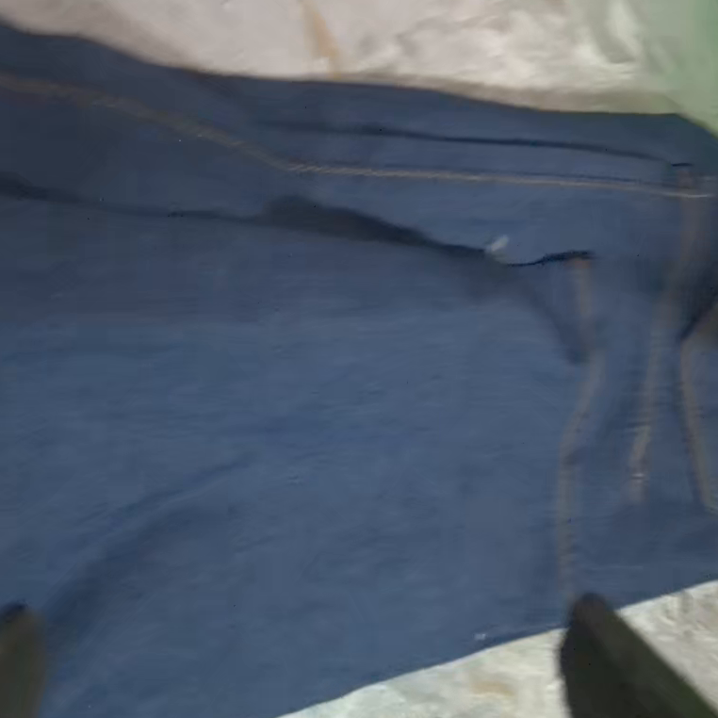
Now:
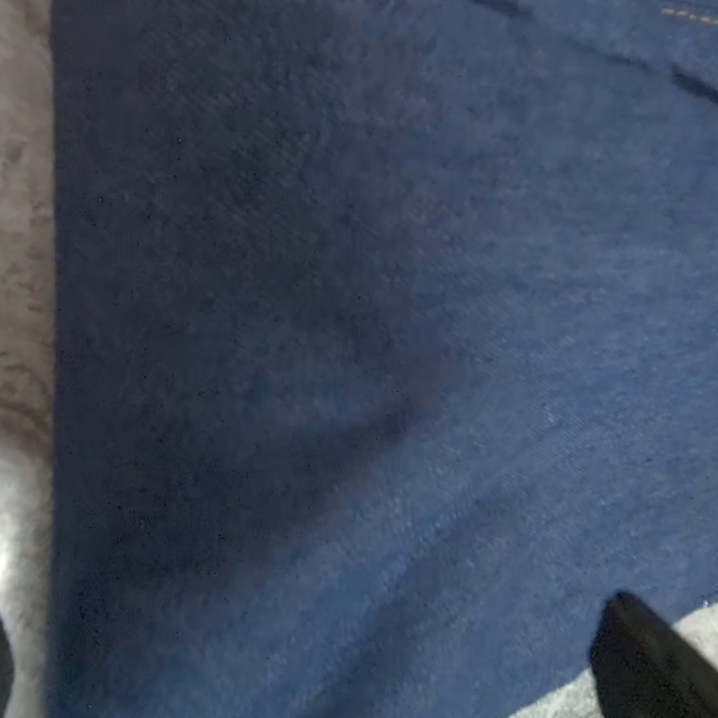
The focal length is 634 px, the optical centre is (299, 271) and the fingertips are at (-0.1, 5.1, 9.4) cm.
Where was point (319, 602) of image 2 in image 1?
out of view
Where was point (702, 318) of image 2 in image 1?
[360, 377]
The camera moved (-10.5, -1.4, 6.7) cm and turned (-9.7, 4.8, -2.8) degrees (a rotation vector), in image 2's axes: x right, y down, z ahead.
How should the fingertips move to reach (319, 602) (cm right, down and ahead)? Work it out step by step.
Match in image 1: out of view, so can't triangulate
Estimated depth ≈ 10.9 cm
Right of the camera ≈ 0.4 cm
Down from the camera ≈ 5.3 cm
From the fingertips = (right, down, depth) - fingertips = (0.4, 5.3, 10.9) - (-0.1, 5.1, 9.4) = (0.5, 0.2, 1.5) cm
Is that point where the fingertips would close? maybe
